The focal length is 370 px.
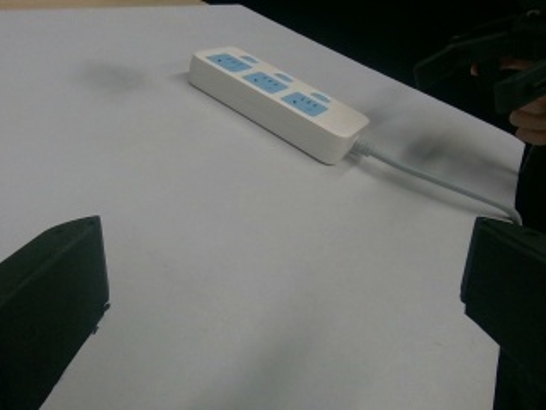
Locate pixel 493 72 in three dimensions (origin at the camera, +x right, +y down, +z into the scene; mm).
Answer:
(195, -117, 339)

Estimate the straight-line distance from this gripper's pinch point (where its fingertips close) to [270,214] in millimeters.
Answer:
130

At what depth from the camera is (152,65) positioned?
35.3 cm

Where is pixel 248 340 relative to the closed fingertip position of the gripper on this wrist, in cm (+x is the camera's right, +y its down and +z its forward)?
(-1.4, 5.5, 5.7)

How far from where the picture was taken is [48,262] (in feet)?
0.225

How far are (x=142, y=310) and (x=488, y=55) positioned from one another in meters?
0.348

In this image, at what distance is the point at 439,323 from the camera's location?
0.218 meters

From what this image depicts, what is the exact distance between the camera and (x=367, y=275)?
0.229m

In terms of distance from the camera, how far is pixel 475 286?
0.257 ft

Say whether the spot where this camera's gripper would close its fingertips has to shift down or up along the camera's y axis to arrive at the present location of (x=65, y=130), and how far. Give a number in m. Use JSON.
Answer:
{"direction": "up", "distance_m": 0.058}

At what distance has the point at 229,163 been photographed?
0.272 metres

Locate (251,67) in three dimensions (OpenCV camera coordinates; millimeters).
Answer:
(-21, -131, 351)

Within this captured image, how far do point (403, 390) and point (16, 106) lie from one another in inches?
11.50

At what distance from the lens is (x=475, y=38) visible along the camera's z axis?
13.61 inches

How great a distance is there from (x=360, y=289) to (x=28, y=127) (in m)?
0.234

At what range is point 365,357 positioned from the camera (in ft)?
0.607

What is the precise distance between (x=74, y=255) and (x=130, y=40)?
372 millimetres

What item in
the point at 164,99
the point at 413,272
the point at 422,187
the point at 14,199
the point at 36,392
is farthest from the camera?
the point at 422,187

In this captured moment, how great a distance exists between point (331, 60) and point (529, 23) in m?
0.263

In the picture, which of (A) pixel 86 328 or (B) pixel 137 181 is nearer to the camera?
(A) pixel 86 328

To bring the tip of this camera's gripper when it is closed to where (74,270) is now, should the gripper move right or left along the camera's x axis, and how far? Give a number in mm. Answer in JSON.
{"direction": "left", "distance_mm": 44}

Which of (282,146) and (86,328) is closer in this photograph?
(86,328)

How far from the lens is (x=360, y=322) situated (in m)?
0.200

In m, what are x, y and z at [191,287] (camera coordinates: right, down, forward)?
(-0.041, 0.041, 0.182)

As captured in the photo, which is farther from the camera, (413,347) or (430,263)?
(430,263)

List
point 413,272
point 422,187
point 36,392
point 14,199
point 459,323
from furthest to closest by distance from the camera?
point 422,187
point 413,272
point 459,323
point 14,199
point 36,392

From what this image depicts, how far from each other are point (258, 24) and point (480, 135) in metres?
0.352
